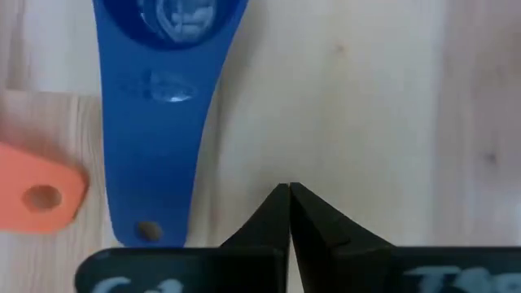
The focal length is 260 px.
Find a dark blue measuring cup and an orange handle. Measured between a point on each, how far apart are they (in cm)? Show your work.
Dark blue measuring cup: at (147, 45), depth ≈ 8.7 cm
Orange handle: at (38, 181), depth ≈ 10.3 cm
Difference in the image plane ≈ 6.9 cm
Depth difference = 10.3 - 8.7 = 1.6 cm
Straight-line distance = sqrt(difference in the image plane^2 + depth difference^2) = sqrt(6.9^2 + 1.6^2) = 7.1 cm
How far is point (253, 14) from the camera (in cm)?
11.2
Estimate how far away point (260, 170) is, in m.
0.111
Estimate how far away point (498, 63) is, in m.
0.112
